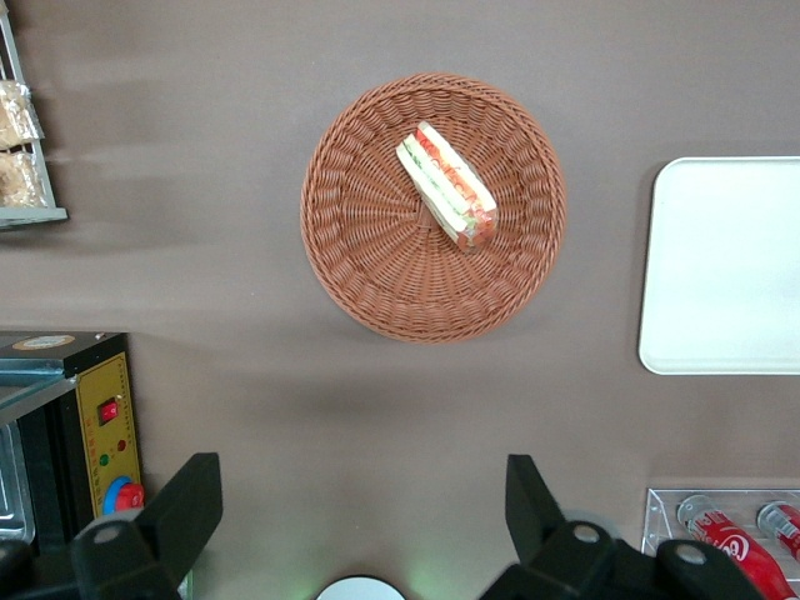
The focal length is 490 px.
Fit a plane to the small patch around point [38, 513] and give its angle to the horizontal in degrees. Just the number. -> 1
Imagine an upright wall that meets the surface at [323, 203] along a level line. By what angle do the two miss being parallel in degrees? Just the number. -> 32
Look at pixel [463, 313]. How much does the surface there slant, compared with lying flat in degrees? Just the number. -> 47
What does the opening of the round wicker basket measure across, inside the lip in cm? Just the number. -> 27.5
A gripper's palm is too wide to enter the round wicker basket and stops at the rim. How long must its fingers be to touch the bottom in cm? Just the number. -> 4.3
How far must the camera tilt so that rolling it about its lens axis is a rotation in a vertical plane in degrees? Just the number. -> 79
